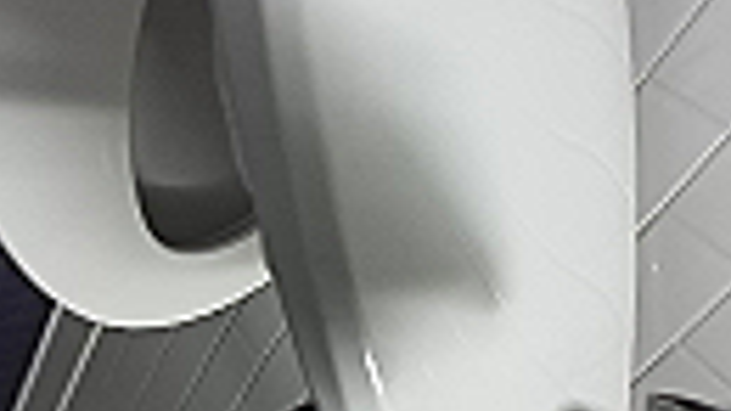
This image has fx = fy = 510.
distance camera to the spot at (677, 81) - 38.1cm
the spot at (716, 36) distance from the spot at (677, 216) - 13.9cm
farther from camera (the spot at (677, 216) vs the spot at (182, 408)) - the spot at (182, 408)
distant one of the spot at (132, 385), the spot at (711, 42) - the spot at (132, 385)
